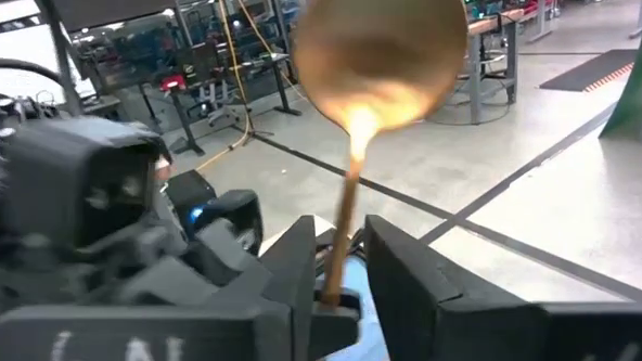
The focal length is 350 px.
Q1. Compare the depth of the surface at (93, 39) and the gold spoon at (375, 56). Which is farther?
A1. The surface at (93, 39)

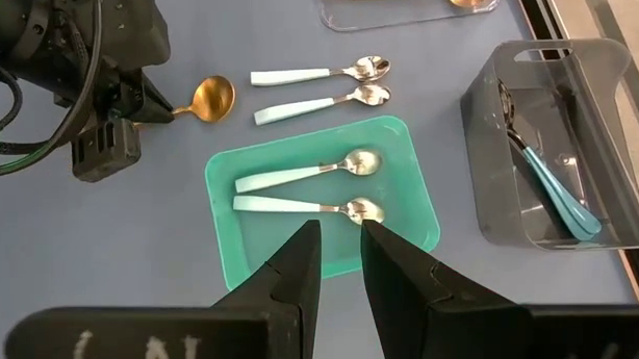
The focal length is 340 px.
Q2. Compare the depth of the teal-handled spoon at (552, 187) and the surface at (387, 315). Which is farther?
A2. The teal-handled spoon at (552, 187)

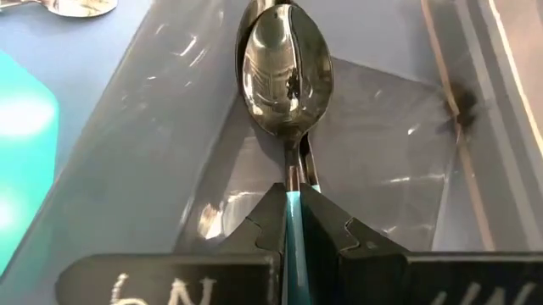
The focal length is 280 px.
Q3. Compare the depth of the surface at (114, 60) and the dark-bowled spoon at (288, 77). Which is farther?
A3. The surface at (114, 60)

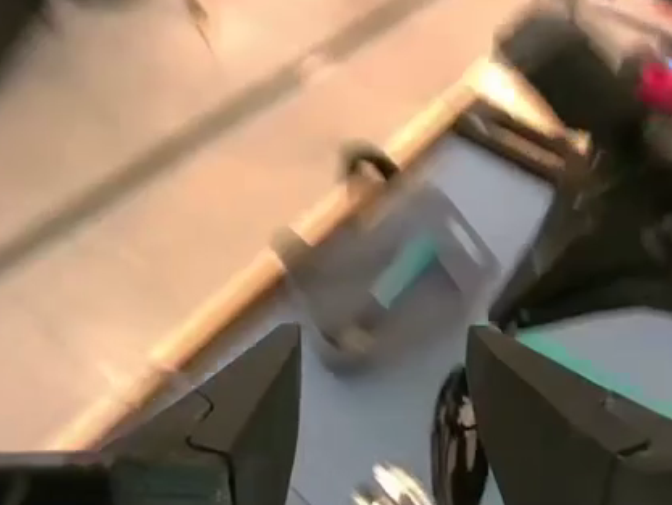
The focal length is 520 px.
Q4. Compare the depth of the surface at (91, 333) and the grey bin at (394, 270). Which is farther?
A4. The surface at (91, 333)

